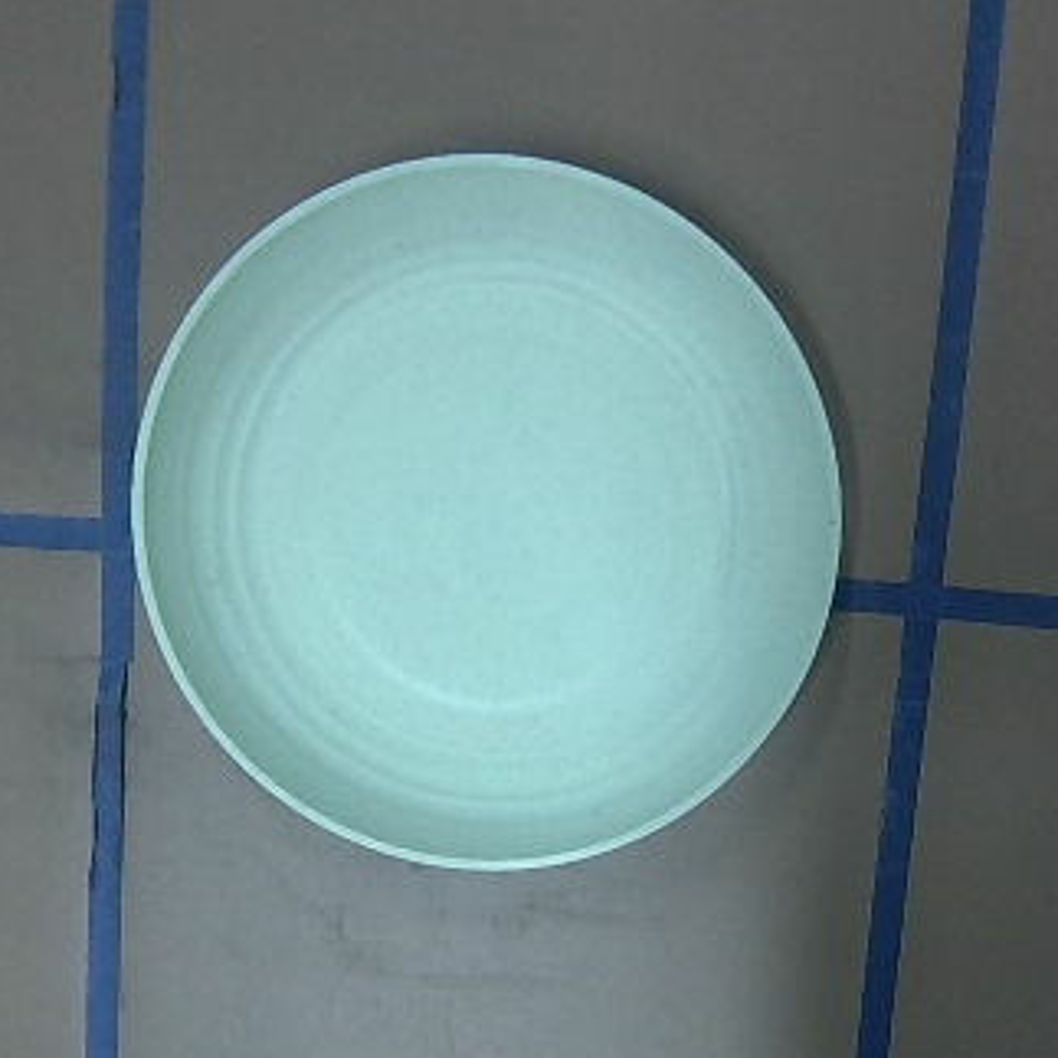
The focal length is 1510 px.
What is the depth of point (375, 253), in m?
0.431
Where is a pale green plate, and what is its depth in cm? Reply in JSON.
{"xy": [489, 506], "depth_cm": 44.9}
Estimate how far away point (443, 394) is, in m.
0.444
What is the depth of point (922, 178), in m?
0.435
